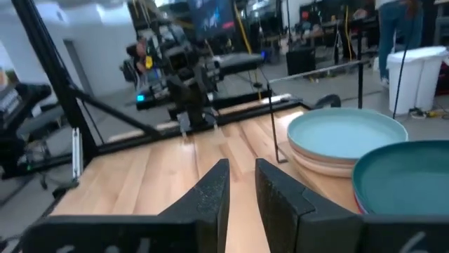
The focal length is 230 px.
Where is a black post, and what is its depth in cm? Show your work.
Position in the image: (41, 41)
Edge pixels: (50, 81), (66, 74)
Size in the image = sqrt((66 - 50)^2 + (81 - 74)^2) = 17 px
Physical size ≈ 4.7 cm
Distance = focal length * physical size / size in the image = 230 * 4.7 / 17 = 63.6 cm
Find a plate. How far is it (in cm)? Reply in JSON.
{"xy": [334, 133], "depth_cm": 45.3}
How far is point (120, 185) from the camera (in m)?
0.547
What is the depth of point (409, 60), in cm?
216.1
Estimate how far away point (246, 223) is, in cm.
36.4
